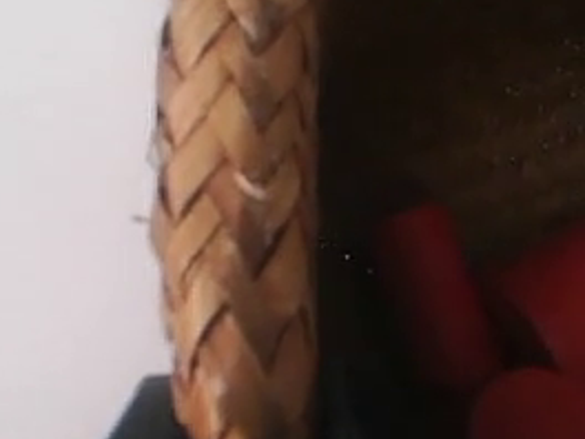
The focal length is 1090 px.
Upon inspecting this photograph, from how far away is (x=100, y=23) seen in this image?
0.525 metres

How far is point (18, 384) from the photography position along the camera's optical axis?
0.392 meters

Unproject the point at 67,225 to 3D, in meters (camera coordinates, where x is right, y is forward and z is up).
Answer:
(-0.092, 0.441, -0.002)

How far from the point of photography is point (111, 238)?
0.440 meters

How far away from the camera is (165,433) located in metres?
0.101

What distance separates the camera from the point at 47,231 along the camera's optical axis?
438mm

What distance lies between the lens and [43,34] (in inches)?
20.22

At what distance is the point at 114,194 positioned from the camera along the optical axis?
1.493 ft

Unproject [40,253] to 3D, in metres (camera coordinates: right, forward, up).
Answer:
(-0.100, 0.430, -0.014)

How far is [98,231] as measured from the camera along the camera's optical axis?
44.1 centimetres

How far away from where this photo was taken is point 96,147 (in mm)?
470
